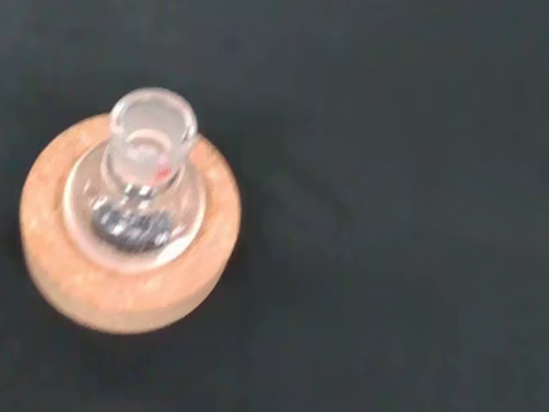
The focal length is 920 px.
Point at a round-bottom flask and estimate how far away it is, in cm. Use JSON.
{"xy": [134, 202], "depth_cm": 30.7}
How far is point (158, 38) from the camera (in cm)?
40.1
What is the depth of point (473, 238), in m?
0.388
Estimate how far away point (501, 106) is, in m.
0.421
